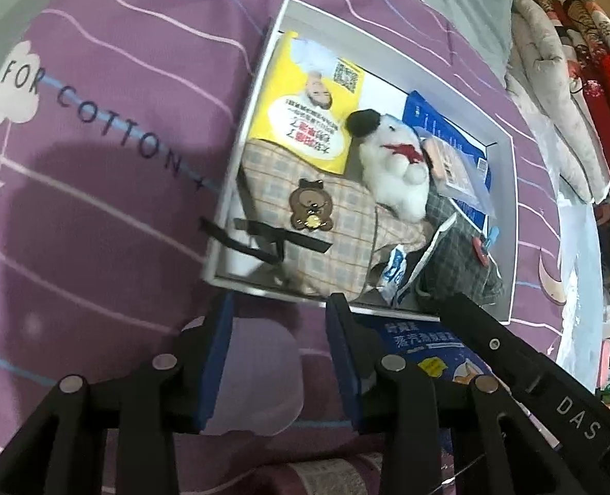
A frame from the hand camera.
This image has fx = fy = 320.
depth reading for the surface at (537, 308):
0.291 meters
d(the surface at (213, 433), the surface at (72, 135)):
0.157 meters
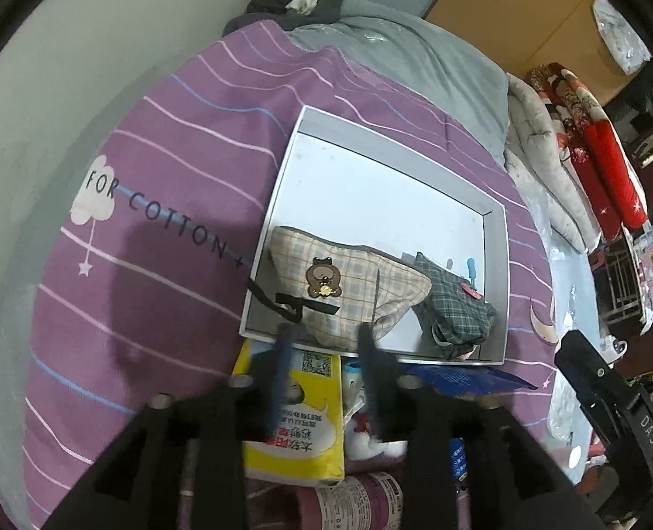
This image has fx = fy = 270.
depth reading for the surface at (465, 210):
0.298 meters
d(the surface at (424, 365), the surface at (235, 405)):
0.174 meters
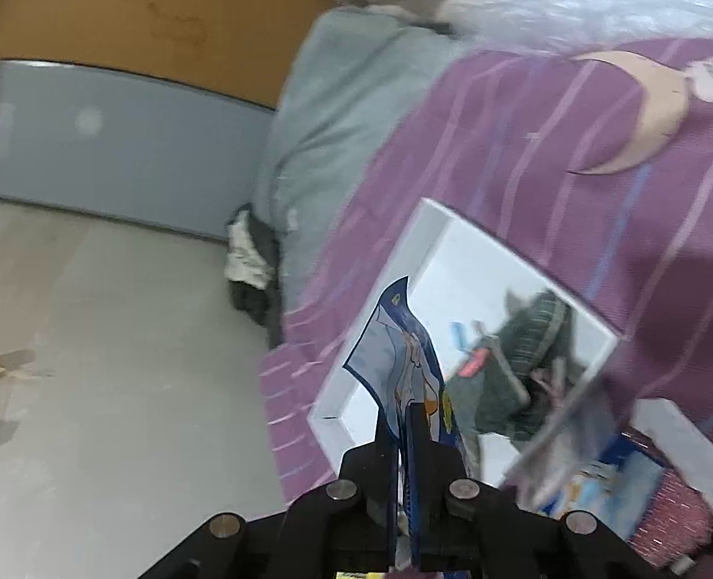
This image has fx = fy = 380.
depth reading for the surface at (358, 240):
0.435 meters
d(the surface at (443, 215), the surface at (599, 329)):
0.170 meters
